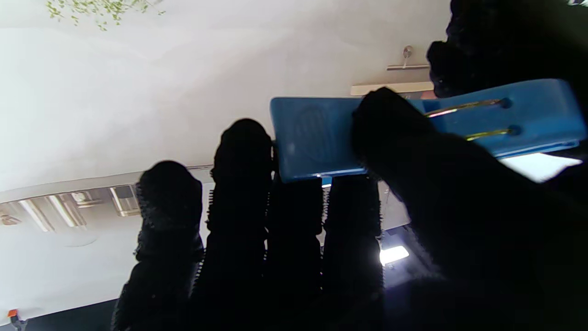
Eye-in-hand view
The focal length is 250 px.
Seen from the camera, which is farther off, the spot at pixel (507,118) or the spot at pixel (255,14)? I'd go with the spot at pixel (255,14).
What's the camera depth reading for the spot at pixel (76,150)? 60.8 cm, roughly.
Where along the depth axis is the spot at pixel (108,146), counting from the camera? About 62.6 cm from the camera.
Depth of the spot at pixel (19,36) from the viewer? Estimated at 46.4 cm.
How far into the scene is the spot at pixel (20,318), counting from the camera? Approximately 78.3 cm.
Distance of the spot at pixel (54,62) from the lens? It's roughly 50.5 cm from the lens.
